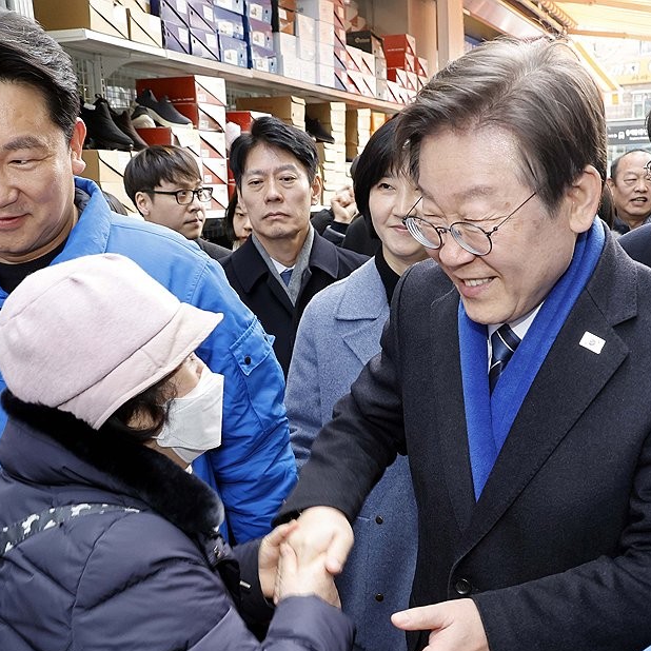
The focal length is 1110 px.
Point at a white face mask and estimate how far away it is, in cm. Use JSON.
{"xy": [194, 418], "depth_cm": 130.0}
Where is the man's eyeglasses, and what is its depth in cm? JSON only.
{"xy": [455, 232], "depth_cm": 126.0}
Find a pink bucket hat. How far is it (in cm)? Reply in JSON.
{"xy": [93, 336], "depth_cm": 118.8}
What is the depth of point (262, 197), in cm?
262.9
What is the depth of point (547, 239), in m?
1.253
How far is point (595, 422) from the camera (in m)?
1.211
